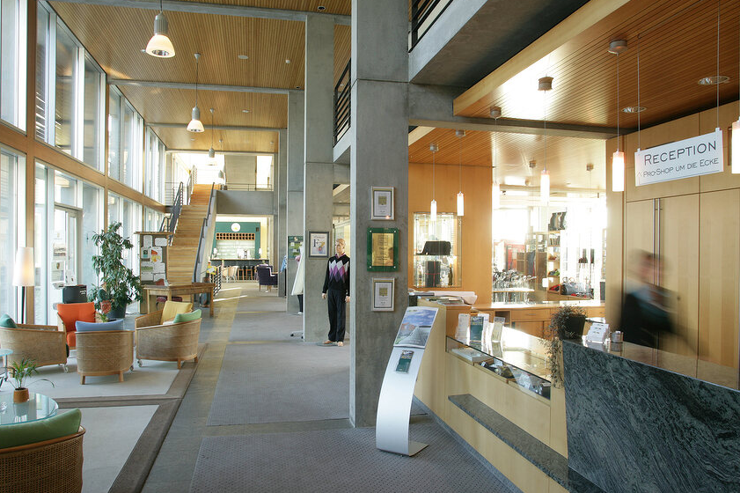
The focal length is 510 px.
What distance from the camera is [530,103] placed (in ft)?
17.7

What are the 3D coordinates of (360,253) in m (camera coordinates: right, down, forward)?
(-0.10, 0.08, 4.99)

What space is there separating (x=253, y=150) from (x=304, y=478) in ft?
68.6

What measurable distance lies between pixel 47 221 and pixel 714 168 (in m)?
10.2

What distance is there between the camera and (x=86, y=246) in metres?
12.1

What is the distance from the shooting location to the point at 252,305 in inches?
612

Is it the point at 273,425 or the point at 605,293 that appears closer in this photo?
the point at 273,425

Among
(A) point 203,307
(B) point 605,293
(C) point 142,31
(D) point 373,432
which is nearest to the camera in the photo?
(D) point 373,432

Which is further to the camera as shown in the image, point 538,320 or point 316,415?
point 538,320

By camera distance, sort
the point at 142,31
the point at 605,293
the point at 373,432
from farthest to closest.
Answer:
1. the point at 142,31
2. the point at 605,293
3. the point at 373,432

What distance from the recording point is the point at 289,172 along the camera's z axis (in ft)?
41.4

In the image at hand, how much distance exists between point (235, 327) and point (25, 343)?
15.9 ft

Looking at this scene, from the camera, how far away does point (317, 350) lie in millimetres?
8718

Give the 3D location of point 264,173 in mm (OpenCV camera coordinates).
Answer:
(-6426, -4400, 30702)

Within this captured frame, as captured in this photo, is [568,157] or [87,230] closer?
[568,157]

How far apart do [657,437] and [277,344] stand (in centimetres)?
751

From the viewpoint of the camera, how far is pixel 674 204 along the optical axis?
574 cm

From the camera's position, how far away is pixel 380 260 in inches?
199

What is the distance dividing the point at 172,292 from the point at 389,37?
9528mm

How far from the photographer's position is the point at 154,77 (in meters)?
13.0

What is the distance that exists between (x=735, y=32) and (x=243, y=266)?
25.1 meters

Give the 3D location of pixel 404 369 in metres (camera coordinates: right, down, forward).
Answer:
(0.30, 1.08, 4.41)

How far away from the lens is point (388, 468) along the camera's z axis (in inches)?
157
